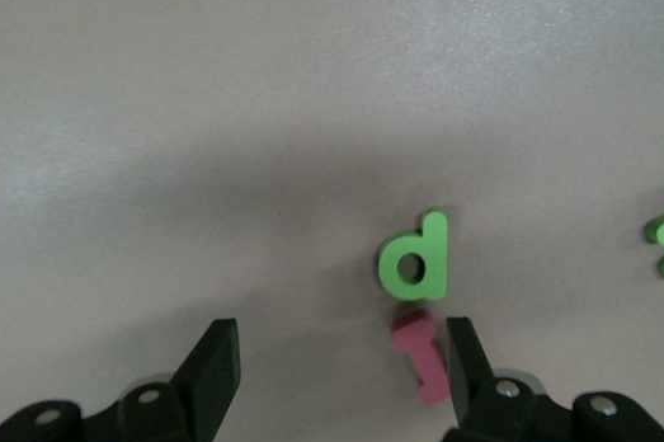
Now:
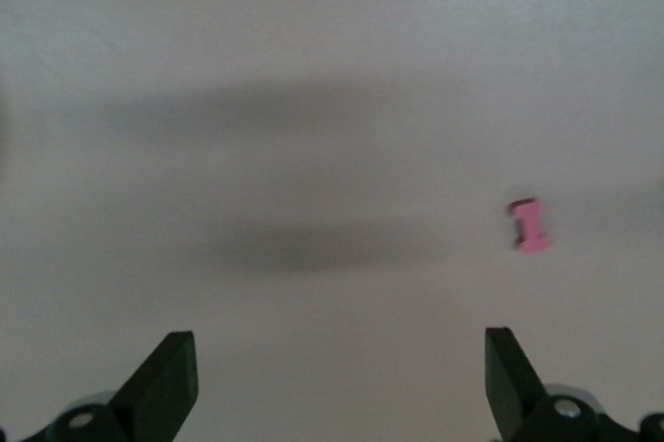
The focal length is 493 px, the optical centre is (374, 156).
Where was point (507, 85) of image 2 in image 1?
[329, 142]
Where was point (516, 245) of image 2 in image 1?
[417, 391]
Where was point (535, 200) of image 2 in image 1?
[425, 312]
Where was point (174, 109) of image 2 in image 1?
out of view
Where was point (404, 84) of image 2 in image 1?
[172, 176]
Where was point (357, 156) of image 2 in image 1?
[133, 301]
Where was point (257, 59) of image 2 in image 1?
out of view
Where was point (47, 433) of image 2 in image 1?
on the gripper
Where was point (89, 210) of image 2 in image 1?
out of view
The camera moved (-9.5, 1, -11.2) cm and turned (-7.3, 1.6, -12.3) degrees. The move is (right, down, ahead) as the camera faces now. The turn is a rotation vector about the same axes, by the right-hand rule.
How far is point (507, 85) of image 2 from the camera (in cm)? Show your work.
In image 1: (329, 142)
Lens distortion: small
Without the rotation = (329, 142) rotated by (7.3, -1.6, 12.3) degrees = (325, 68)
Shift in x = 325 - 507 = -182 px
Pixels from centre = 325 - 374 = -49 px
Depth = (focal length × move right - pixels from centre × move ahead) / shift = (493 × (-9.5) - (-49) × (-11.2)) / (-182) = (-4683.5 - 548.8) / (-182) = -5232.3 / (-182) = 28.7 cm
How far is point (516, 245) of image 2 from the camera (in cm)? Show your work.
In image 1: (417, 391)
Lens distortion: small
Without the rotation = (417, 391) rotated by (7.3, -1.6, 12.3) degrees = (360, 320)
Shift in x = 360 - 516 = -156 px
Pixels from centre = 360 - 374 = -14 px
Depth = (focal length × move right - pixels from centre × move ahead) / shift = (493 × (-9.5) - (-14) × (-11.2)) / (-156) = (-4683.5 - 156.8) / (-156) = -4840.3 / (-156) = 31.0 cm
